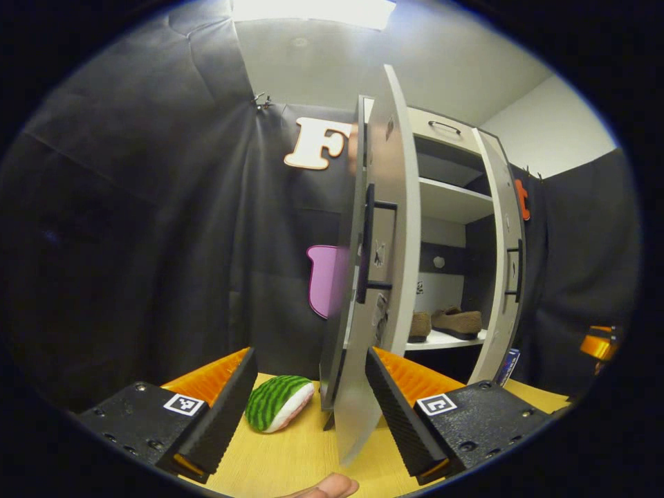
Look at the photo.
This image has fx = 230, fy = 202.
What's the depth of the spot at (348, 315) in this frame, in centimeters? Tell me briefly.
Estimated at 41.9cm.
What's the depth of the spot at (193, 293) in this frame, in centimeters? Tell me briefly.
Estimated at 53.3cm.
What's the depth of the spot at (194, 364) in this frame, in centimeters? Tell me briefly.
Estimated at 48.5cm.
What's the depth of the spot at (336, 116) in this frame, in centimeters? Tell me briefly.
Estimated at 88.9cm.
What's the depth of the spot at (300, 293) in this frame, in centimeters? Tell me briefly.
Estimated at 80.8cm.
